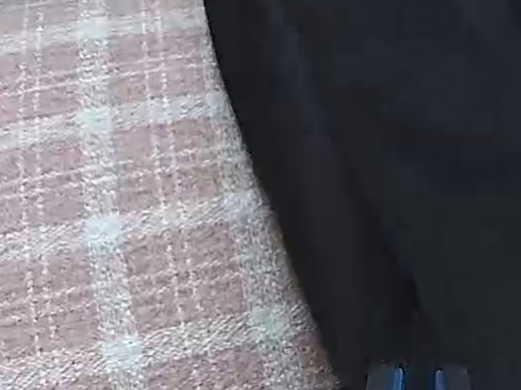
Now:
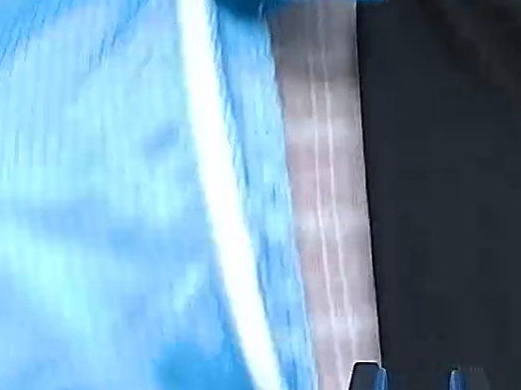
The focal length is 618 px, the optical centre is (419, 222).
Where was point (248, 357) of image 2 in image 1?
out of view
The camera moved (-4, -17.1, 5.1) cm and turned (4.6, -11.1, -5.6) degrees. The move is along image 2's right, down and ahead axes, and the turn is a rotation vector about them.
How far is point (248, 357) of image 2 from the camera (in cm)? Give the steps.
Match in image 1: out of view, so can't triangulate
Estimated depth ≈ 16.5 cm
